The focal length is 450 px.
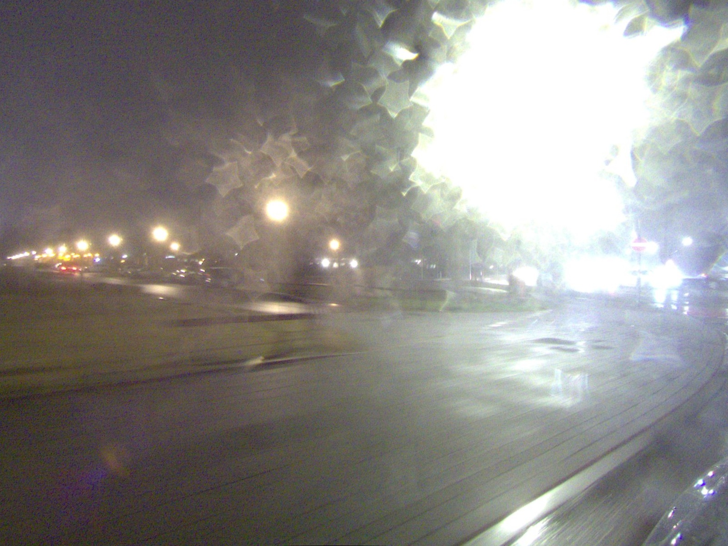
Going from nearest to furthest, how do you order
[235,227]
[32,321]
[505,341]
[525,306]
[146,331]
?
[146,331] → [505,341] → [32,321] → [525,306] → [235,227]

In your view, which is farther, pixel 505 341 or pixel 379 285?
pixel 379 285

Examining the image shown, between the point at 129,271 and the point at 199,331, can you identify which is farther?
the point at 129,271

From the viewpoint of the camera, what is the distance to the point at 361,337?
906 centimetres

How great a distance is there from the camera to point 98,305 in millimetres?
14964

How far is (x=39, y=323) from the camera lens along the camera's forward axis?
937cm

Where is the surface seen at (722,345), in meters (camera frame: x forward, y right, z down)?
(9.15, 6.87, 1.33)

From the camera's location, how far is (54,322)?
375 inches

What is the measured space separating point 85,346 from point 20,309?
759 centimetres

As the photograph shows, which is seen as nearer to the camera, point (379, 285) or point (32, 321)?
point (32, 321)

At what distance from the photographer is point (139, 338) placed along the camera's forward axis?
753 centimetres

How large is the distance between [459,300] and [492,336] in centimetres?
859

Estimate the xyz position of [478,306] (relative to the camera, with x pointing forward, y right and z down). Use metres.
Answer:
(16.37, 4.04, 1.14)

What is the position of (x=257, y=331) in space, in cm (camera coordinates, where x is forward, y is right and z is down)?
(898, -215, 113)

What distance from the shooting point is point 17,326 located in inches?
349

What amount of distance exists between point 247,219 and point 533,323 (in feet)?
138

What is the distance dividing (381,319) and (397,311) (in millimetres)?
2680

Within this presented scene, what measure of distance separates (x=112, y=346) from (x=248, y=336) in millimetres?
2284

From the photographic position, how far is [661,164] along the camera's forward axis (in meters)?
18.8

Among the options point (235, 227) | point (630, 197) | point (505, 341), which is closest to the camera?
point (505, 341)

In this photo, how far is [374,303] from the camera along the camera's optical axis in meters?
18.1

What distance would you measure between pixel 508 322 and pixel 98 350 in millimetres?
9368

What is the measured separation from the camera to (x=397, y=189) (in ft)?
153
